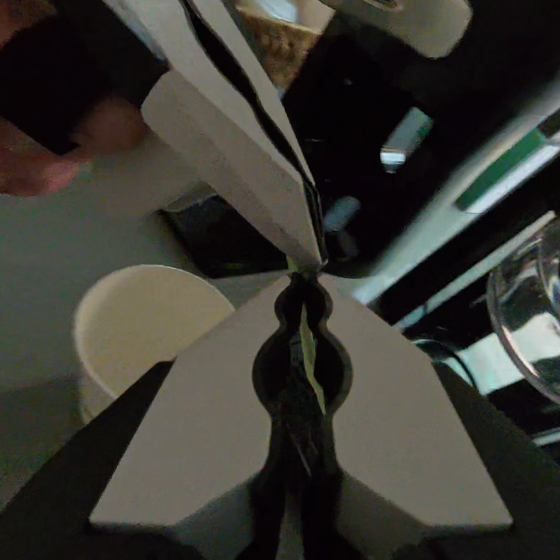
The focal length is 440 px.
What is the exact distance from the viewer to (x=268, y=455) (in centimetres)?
7.2

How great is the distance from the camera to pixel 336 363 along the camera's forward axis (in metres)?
0.098

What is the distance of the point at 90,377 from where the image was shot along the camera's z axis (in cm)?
20.6

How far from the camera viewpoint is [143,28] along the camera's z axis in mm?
110

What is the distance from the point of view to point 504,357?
539mm

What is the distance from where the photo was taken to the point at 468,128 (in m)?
0.353

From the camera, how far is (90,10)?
0.347ft

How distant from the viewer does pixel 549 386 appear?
17.0 centimetres
